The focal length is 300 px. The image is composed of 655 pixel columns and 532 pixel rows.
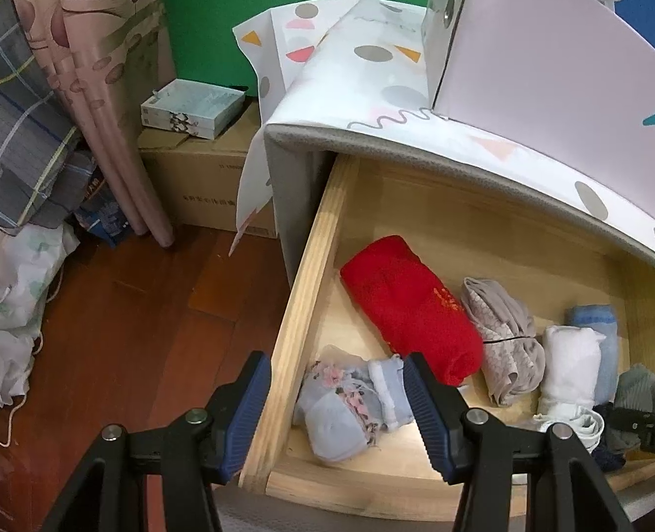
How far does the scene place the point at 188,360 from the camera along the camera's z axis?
0.523 meters

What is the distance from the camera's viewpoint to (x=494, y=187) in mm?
142

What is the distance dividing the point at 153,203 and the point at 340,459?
0.532 meters

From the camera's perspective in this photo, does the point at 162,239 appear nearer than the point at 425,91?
No

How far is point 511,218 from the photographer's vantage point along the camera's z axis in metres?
0.300

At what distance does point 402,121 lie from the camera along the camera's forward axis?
152 millimetres

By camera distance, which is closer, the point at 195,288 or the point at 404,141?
the point at 404,141

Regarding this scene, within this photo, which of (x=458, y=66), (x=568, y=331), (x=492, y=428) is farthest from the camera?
(x=568, y=331)

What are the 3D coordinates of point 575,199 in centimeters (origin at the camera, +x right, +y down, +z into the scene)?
(15.0, -4.2, 13.6)

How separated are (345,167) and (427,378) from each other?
17.7 cm

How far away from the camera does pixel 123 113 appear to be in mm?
320

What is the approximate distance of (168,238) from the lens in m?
0.590

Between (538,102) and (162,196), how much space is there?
65.7 centimetres

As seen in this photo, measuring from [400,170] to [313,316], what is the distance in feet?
0.632

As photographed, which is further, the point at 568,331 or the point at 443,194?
the point at 443,194

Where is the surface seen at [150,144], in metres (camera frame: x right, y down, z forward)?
(-0.335, -0.231, 0.468)

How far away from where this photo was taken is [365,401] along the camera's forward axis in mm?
178

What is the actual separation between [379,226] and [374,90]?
14.1 centimetres

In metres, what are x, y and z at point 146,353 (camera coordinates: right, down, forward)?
(-0.374, 0.176, 0.524)

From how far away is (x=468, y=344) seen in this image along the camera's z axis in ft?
0.604

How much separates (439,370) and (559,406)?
0.110 metres

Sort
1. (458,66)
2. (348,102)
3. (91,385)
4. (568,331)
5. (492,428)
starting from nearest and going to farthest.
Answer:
(492,428)
(458,66)
(348,102)
(568,331)
(91,385)

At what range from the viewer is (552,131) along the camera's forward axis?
0.447ft
